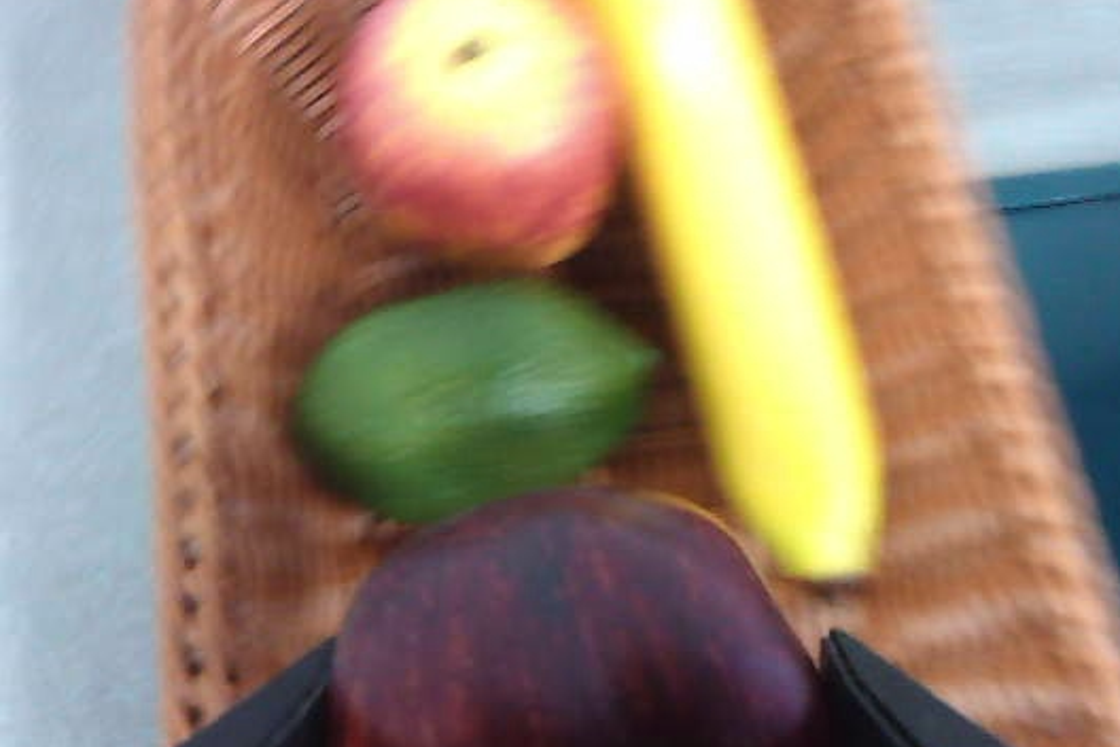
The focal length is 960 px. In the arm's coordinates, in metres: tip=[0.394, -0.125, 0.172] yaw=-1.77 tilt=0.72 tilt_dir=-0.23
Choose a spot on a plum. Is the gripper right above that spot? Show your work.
Plum: pixel (588, 720)
Where the gripper would land: (598, 663)
Offset right in the image ≈ -0.002 m
Offset up in the image ≈ -0.010 m
Image right, in the arm's axes = (cos(yaw), sin(yaw)) = (cos(-1.77), sin(-1.77)) = (-0.198, -0.980)
Image up, in the arm's axes = (-sin(yaw), cos(yaw)) = (0.980, -0.198)
Move = offset right * image right + offset up * image up = -0.002 * (-0.198, -0.980) + (-0.010) * (0.980, -0.198) = (-0.009, 0.004) m
Target = tip + move = (0.394, -0.125) + (-0.009, 0.004) = (0.385, -0.121) m
Length of the move = sqrt((-0.009)^2 + 0.004^2) = 0.010 m
Lined up (within 0.02 m)? 0.010 < 0.02, so yes
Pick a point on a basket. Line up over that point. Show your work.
Basket: pixel (215, 346)
Where the gripper would land: (598, 663)
Offset right in the image ≈ -0.085 m
Offset up in the image ≈ 0.082 m
Image right, in the arm's axes = (cos(yaw), sin(yaw)) = (cos(-1.77), sin(-1.77)) = (-0.198, -0.980)
Image up, in the arm's axes = (-sin(yaw), cos(yaw)) = (0.980, -0.198)
Move = offset right * image right + offset up * image up = -0.085 * (-0.198, -0.980) + 0.082 * (0.980, -0.198) = (0.097, 0.067) m
Target = tip + move = (0.394, -0.125) + (0.097, 0.067) = (0.491, -0.058) m
Length of the move = sqrt(0.097^2 + 0.067^2) = 0.118 m
Already lined up (within 0.02 m)? 0.118 >= 0.02, so no
